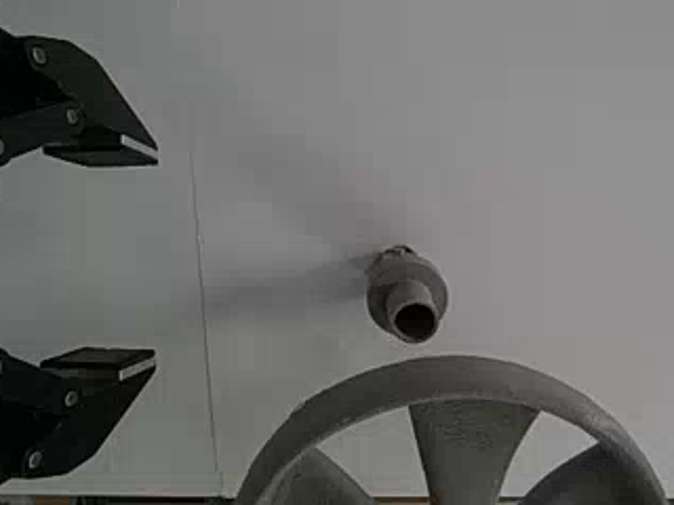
Comparing the point at (x=660, y=30) with the point at (x=239, y=468), the object at greater depth is the point at (x=239, y=468).
The range from the camera to the point at (x=536, y=85) is 0.399 metres.
The estimated depth of the point at (x=399, y=186) from the camera is 0.427 metres.
The point at (x=645, y=150) has a depth from the camera of 0.415 metres.
The distance between the lens and the point at (x=479, y=230) is 0.439 metres.
Taking depth into account, the point at (x=479, y=230) and the point at (x=239, y=468) are 0.381 metres apart.
From where the picture was taken, the point at (x=167, y=76) is about 0.401 metres away.
